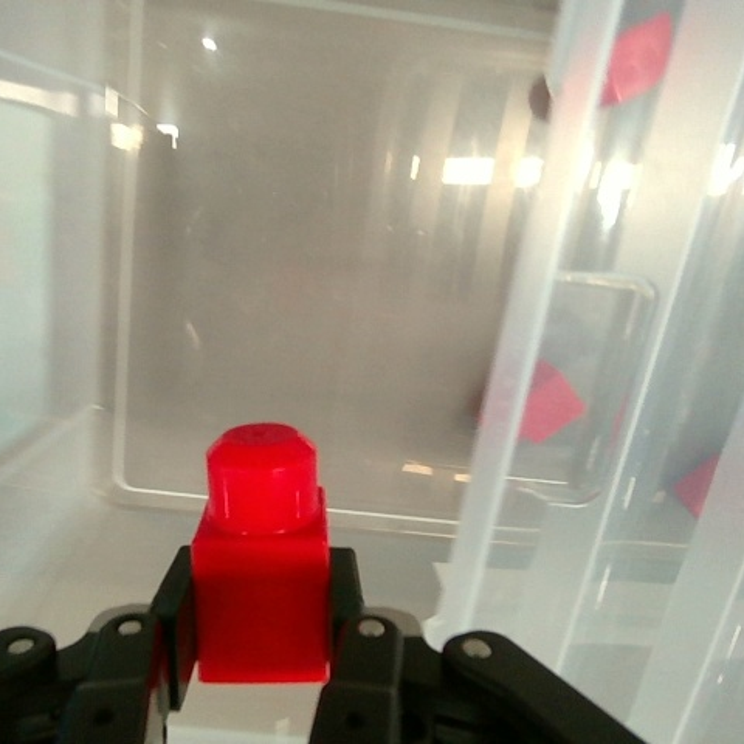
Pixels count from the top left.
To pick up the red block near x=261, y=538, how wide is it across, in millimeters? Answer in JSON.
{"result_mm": 31}

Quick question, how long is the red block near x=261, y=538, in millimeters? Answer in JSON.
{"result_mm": 62}

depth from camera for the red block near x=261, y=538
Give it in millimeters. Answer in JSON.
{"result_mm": 138}

